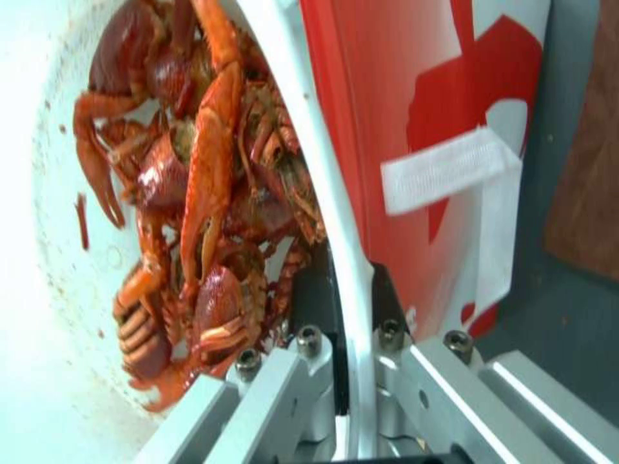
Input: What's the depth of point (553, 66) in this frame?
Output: 12.7 in
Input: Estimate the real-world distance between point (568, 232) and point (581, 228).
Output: 0.5 in
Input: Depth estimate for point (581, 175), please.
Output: 12.2 in
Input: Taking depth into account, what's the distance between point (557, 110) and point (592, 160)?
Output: 2.0 in
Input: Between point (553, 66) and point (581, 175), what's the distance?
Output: 3.5 in
